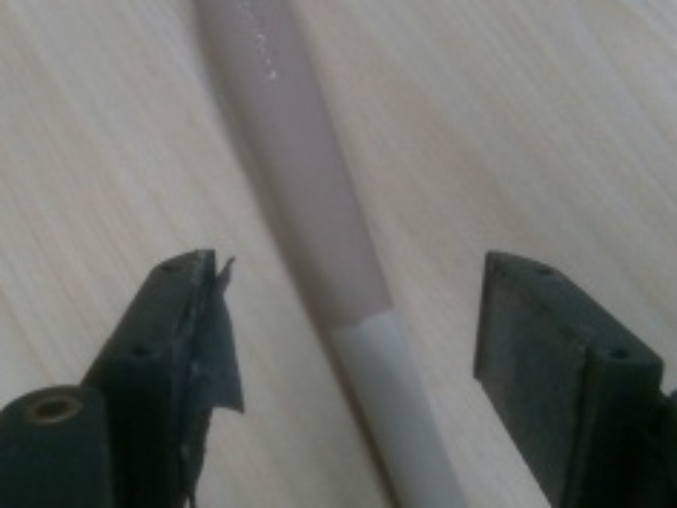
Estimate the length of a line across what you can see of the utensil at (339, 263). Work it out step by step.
True span ≈ 2.1 cm
Edges: (297, 279), (375, 251)
Span in pixels = √((375 - 297)² + (279 - 251)²) = 83 px
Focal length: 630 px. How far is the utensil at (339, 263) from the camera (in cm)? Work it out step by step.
Depth = focal length × true span / span in pixels = 630 × 2.1 / 83 = 15.9 cm
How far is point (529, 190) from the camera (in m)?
0.166
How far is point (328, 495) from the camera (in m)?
0.139
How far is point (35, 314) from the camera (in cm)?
14.9
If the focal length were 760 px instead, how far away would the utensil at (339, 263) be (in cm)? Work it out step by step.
Depth = focal length × true span / span in pixels = 760 × 2.1 / 83 = 19.2 cm
